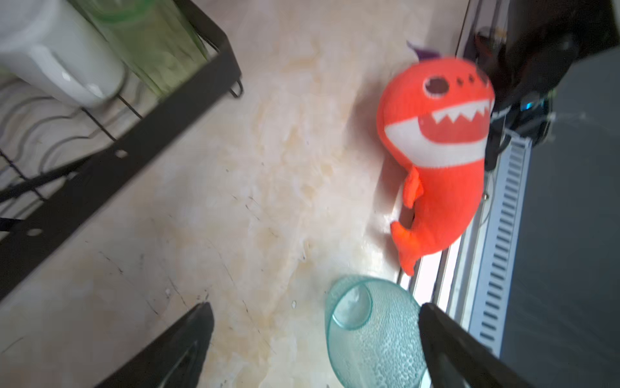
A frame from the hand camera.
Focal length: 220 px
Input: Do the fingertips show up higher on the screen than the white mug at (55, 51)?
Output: no
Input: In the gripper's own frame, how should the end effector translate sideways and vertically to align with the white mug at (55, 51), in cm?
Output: left 23.5 cm, up 10.5 cm
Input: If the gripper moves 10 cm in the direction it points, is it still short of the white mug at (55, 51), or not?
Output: yes
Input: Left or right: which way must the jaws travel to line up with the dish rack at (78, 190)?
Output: left
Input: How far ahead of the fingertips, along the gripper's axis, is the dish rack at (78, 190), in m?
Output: around 0.122 m
